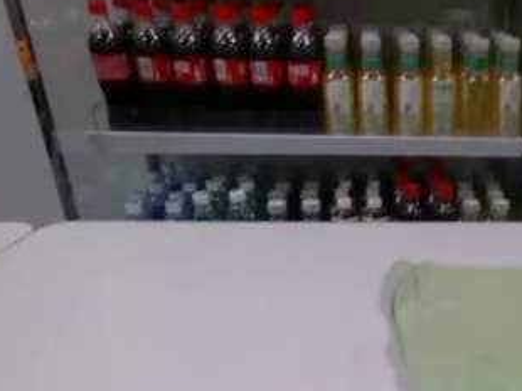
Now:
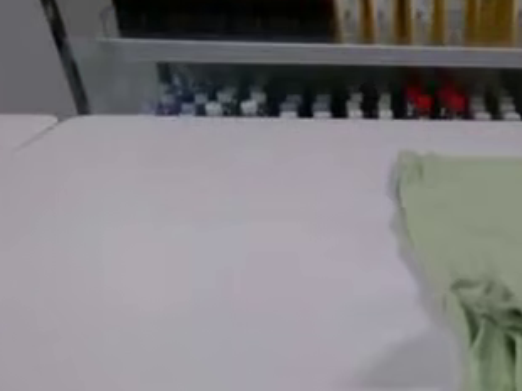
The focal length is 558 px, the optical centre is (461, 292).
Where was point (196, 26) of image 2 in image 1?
[186, 119]
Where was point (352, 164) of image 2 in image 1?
[344, 275]
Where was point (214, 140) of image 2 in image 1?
[200, 247]
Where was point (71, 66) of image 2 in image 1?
[58, 158]
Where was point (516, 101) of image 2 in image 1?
[503, 187]
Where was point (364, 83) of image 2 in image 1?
[353, 169]
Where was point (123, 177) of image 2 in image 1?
[95, 295]
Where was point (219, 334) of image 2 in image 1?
out of view
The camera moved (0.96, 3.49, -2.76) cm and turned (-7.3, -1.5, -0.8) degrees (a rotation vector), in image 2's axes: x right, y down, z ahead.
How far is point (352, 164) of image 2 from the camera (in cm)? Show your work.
Same point in image 1: (344, 275)
Lens distortion: small
Without the rotation = (344, 275) rotated by (7.3, 1.5, 0.8) degrees = (359, 202)
Parallax in y = 202 - 164 = 38 px
Pixels from centre = 202 - 292 = -90 px
Depth = (focal length * move down - pixels from centre * move ahead) / parallax = (558 * 3.49 - (-90) * (-2.76)) / 38 = (1947.42 - 248.4) / 38 = 1699.02 / 38 = 44.7 cm
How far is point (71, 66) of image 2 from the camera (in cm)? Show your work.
Same point in image 1: (58, 158)
Lens distortion: too large to triangulate
Depth ≈ 102.3 cm
